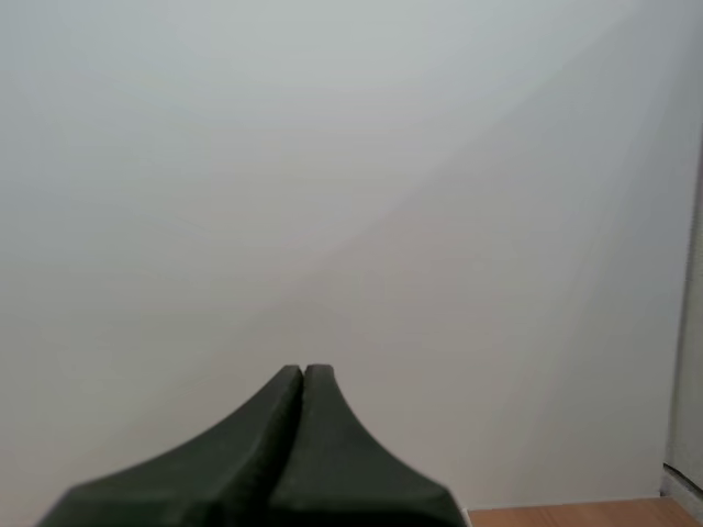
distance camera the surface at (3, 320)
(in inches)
17.8in
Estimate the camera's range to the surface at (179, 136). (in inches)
16.7in
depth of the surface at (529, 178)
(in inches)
18.0in
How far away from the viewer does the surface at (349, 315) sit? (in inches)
18.6in
